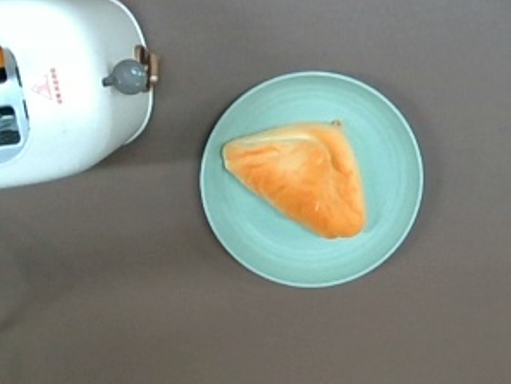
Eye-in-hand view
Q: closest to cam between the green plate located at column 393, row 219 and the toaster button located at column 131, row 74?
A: the toaster button
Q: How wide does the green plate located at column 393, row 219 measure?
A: 0.202 m
